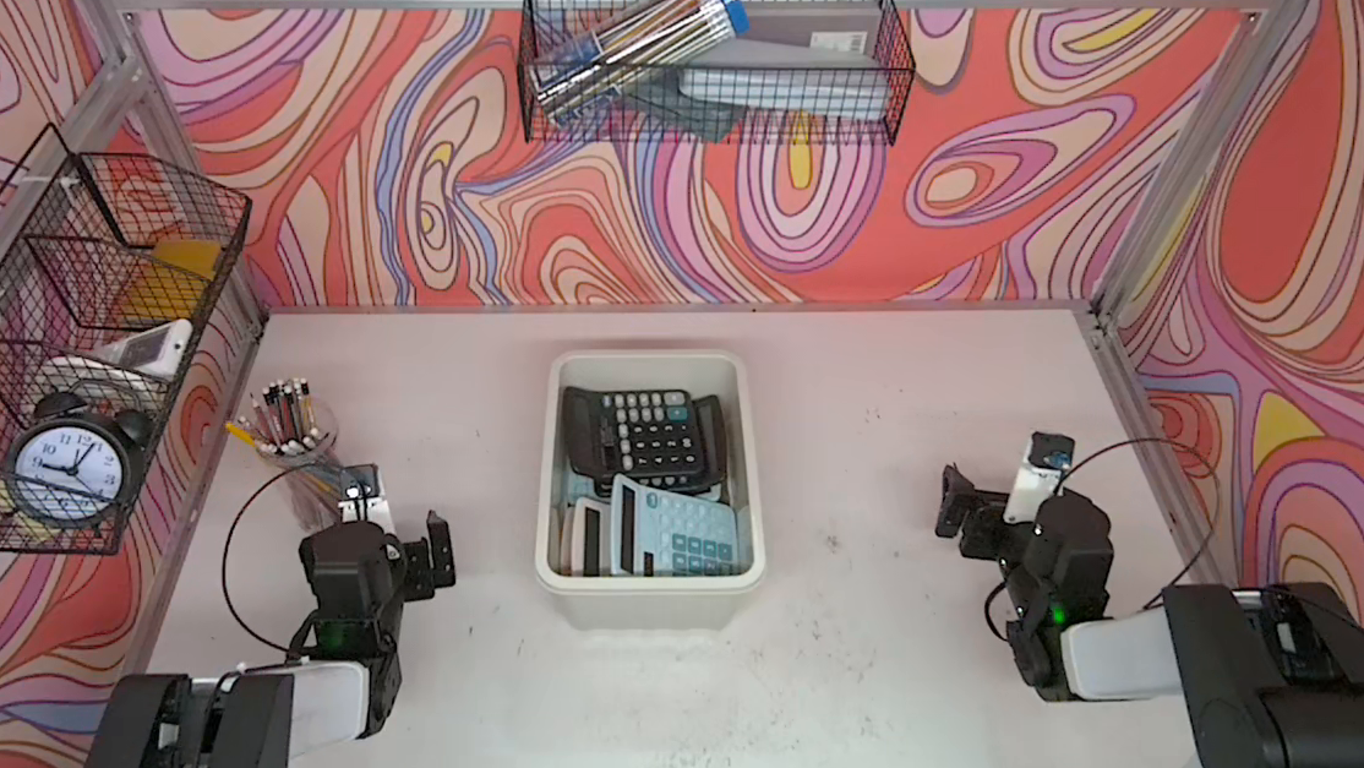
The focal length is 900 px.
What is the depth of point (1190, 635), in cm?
52.3
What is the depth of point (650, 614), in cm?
80.5
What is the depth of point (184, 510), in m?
1.083
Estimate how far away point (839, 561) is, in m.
0.990
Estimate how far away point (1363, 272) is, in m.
0.829
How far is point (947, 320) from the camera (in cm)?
124.9
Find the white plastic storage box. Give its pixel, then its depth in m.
(699, 602), 0.813 m
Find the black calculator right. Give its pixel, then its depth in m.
(669, 436), 0.971 m
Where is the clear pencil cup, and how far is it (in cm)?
(278, 418), 93.7 cm
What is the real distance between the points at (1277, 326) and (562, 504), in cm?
78.1
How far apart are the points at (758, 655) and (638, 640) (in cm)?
12.4
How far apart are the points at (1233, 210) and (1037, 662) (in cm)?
63.7
